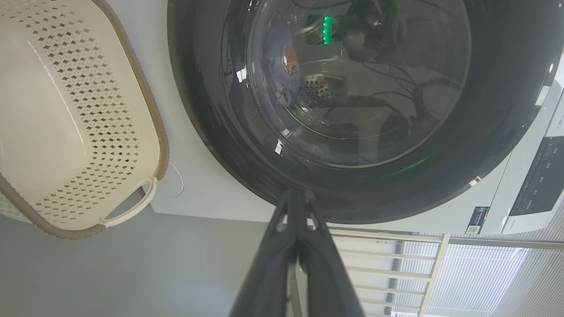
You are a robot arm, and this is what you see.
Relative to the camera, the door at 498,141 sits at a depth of 30.1 centimetres.
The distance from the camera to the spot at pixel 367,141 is 38.3 centimetres.
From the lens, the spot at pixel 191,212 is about 56.4 centimetres away.
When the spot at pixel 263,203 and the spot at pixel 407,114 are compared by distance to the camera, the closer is the spot at pixel 407,114.
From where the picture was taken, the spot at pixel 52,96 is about 41.6 centimetres away.
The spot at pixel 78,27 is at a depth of 36.8 centimetres.
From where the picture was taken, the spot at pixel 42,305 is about 39.8 centimetres away.
